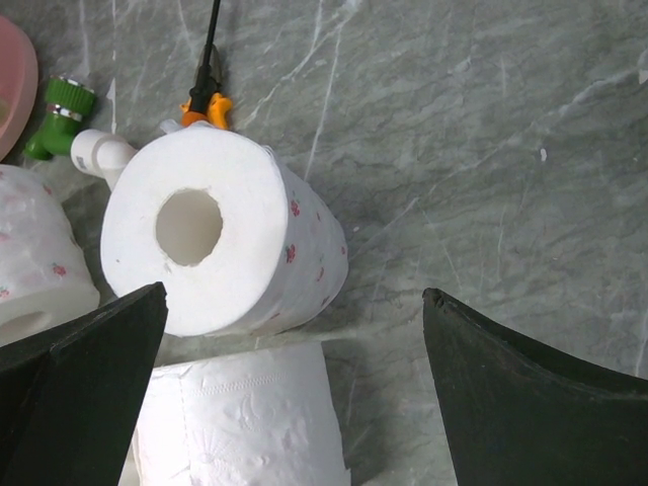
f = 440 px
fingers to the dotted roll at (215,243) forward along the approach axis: 0.066m
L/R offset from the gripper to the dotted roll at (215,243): 0.043m left
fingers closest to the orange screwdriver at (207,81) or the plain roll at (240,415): the plain roll
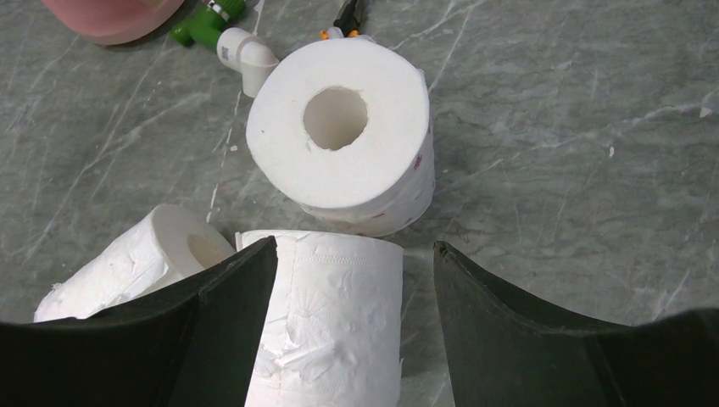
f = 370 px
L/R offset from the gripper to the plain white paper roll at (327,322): 0.015m left
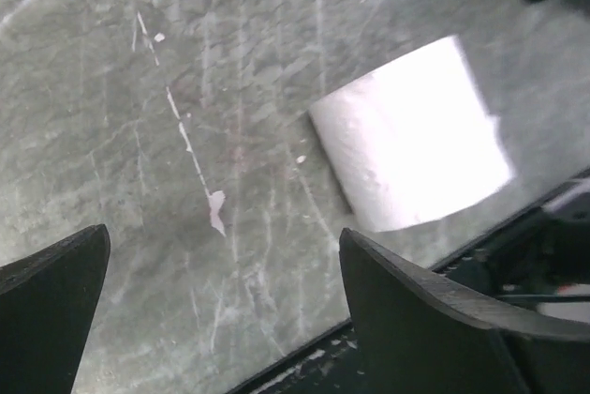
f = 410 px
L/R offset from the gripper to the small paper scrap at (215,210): 0.012m left
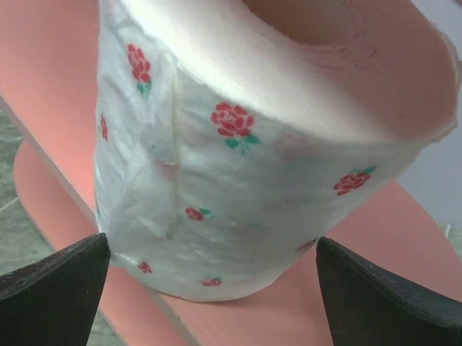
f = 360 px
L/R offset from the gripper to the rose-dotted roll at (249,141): 0.011m right
